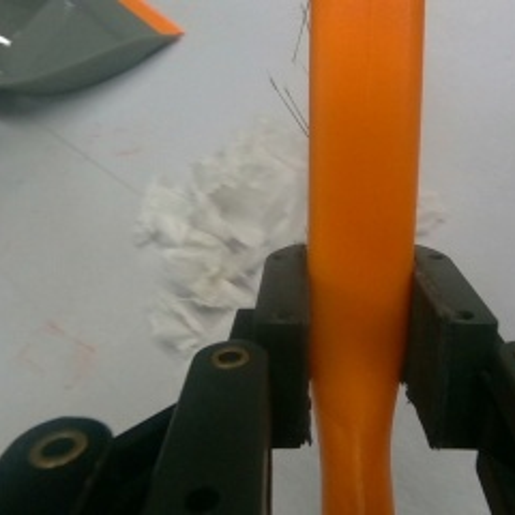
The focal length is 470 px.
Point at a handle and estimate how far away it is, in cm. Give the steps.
Location: (363, 162)
Edges: (307, 256), (412, 257)
Span in the image = sqrt((412 - 307)**2 + (257 - 256)**2) = 105 px
Physical span ~ 2.0 cm
Depth = focal length * physical span / span in the image = 470 * 2.0 / 105 = 9.0 cm
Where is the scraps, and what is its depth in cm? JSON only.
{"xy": [217, 230], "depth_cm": 26.9}
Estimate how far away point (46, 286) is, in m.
0.283
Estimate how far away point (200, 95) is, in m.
0.330
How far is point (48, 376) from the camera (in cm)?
25.4
